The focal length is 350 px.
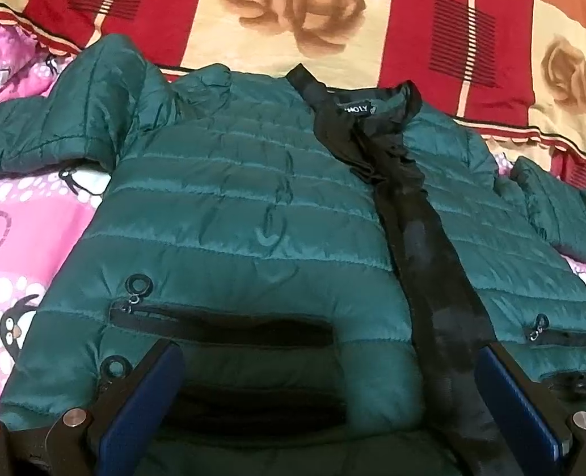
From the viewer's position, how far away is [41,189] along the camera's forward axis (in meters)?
0.226

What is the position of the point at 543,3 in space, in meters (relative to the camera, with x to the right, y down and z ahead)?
(0.438, -0.441, 0.405)

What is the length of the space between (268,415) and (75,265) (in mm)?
126

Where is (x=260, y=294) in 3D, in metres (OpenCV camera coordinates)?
(-0.017, 0.029, 0.183)

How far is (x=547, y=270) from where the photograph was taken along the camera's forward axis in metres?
0.267

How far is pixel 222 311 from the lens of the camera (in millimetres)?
172

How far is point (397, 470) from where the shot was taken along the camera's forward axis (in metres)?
0.120

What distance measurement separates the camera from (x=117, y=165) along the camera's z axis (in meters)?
0.244

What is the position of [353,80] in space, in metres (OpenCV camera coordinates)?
(0.080, -0.219, 0.447)

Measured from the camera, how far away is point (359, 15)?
417mm

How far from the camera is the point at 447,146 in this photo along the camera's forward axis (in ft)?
1.412

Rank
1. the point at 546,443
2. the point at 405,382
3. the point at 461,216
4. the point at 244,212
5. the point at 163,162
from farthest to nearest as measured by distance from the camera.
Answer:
the point at 461,216 > the point at 163,162 > the point at 244,212 > the point at 405,382 > the point at 546,443

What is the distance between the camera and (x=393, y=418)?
141mm

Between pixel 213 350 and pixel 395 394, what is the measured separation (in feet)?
0.289

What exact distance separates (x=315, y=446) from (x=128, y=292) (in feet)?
0.377

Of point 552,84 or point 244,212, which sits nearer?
point 244,212

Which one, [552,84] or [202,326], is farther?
[552,84]

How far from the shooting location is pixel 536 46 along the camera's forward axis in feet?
1.426

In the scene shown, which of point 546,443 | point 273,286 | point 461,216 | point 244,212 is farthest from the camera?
point 461,216

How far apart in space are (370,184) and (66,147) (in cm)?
25.1

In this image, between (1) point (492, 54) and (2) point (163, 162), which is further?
(1) point (492, 54)

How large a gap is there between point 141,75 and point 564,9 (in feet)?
2.357

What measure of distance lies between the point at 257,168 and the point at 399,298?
0.473ft
